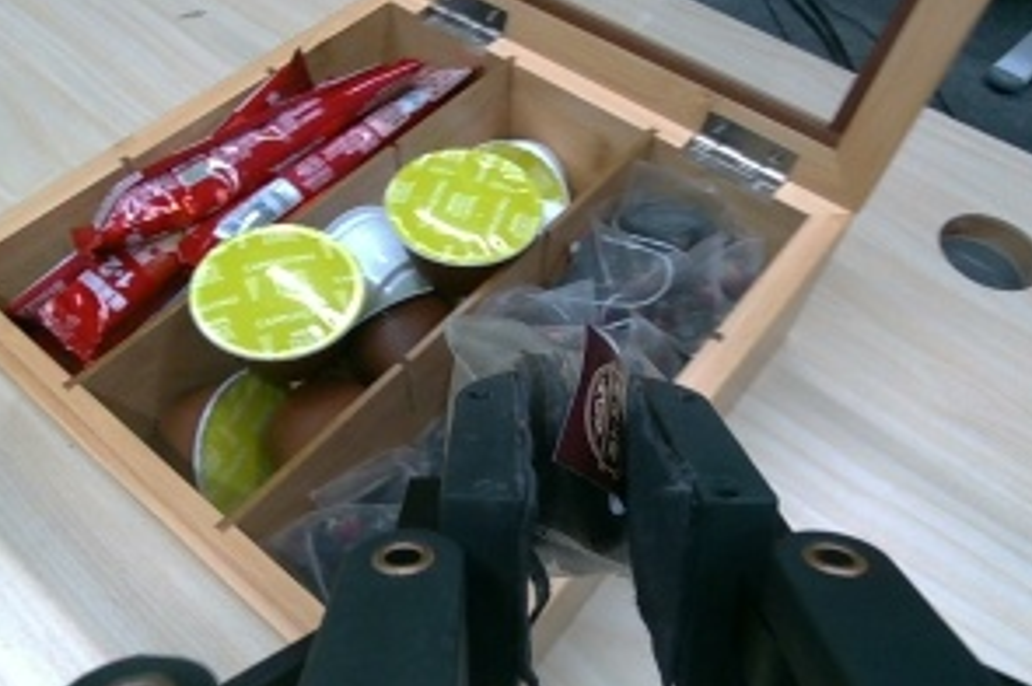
> In the real world, how wide is the yellow-lidded capsule located at (x=278, y=292)?
(A) 112 mm
(B) 54 mm
(B) 54 mm
